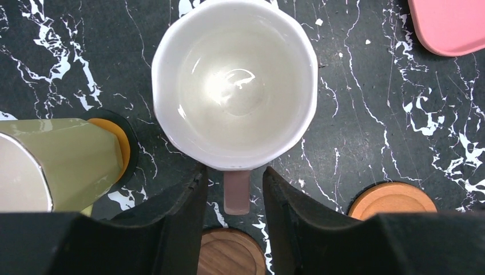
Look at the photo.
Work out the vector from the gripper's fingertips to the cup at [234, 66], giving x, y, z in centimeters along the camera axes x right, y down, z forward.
(0.1, -5.9, -1.2)
